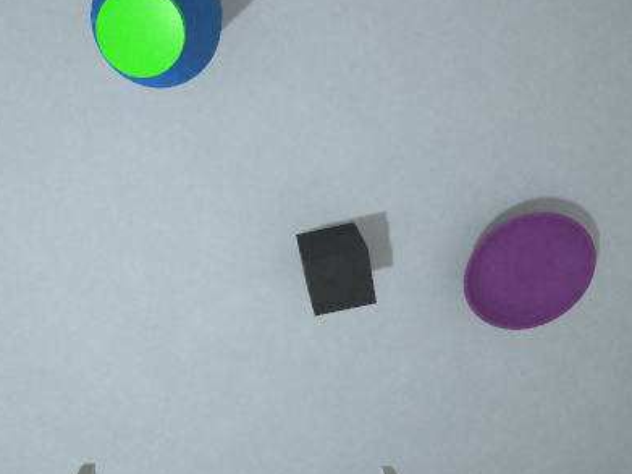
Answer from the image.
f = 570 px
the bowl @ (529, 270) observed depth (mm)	457
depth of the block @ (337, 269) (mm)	387
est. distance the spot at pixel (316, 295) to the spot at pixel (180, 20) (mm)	237
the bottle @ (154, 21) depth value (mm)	188
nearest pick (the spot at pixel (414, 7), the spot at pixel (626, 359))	spot at pixel (414, 7)
